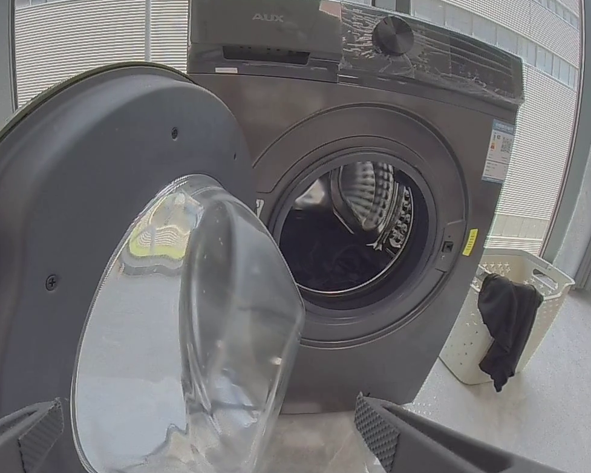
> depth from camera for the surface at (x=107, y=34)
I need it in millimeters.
896 millimeters.
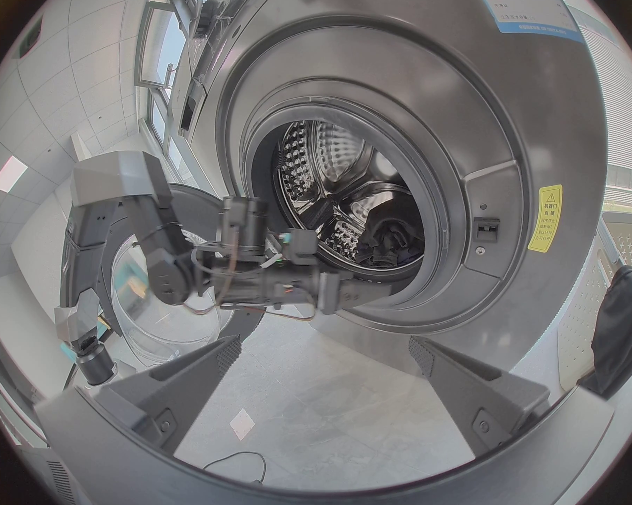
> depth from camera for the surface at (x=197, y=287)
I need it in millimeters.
185 millimeters.
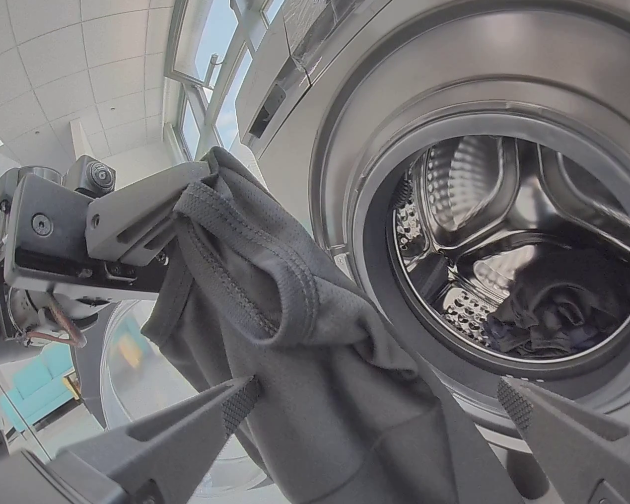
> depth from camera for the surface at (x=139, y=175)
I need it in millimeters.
3516 millimeters.
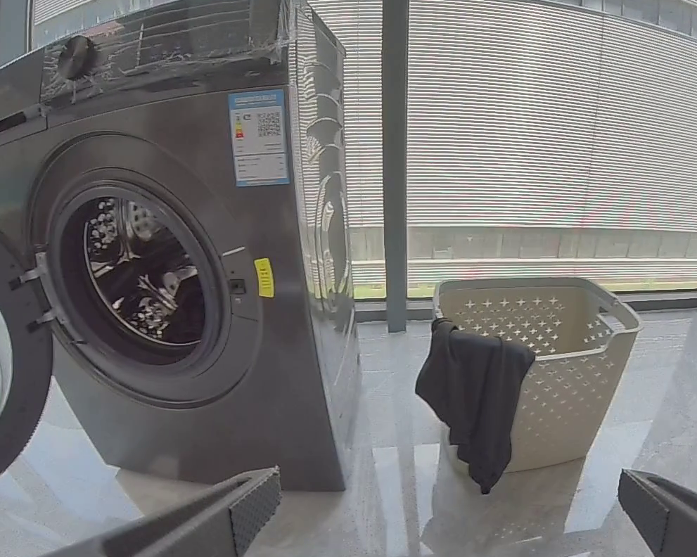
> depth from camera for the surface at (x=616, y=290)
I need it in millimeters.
1242 millimeters.
